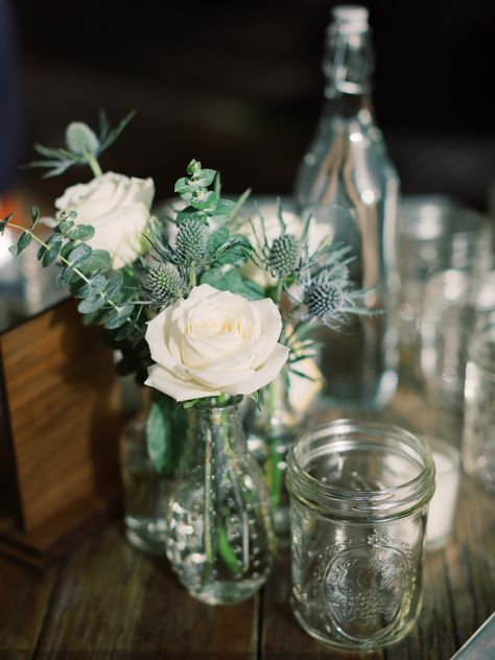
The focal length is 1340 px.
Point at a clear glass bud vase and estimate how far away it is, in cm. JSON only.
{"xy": [219, 510], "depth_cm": 72.1}
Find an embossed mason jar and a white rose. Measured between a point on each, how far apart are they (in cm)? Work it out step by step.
Embossed mason jar: at (358, 531), depth ≈ 69.3 cm
White rose: at (214, 345), depth ≈ 63.7 cm
Offset across the image ≈ 12.2 cm
Depth offset = 69.3 − 63.7 = 5.6 cm
Distance = √(offset across the image² + depth offset²) = √(12.2² + 5.6²) = 13.4 cm
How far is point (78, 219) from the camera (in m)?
0.682
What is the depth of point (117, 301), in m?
0.680
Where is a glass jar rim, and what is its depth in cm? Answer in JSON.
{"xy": [366, 497], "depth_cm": 67.6}
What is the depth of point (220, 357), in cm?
64.1
